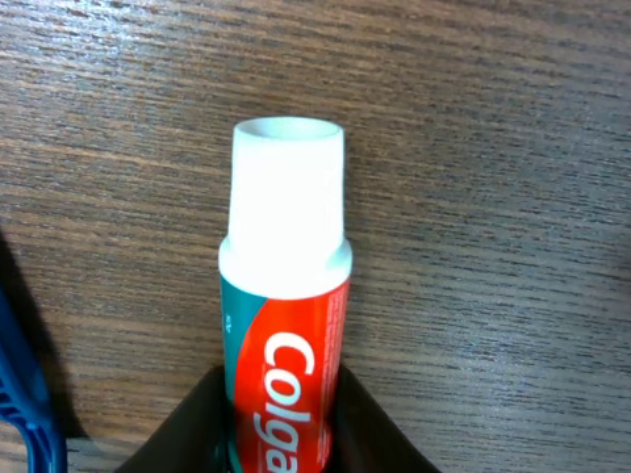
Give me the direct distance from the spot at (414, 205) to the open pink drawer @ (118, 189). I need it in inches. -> not visible
Tell me which of the tube and the spot at (621, 264) is more distant from the lens. -> the spot at (621, 264)
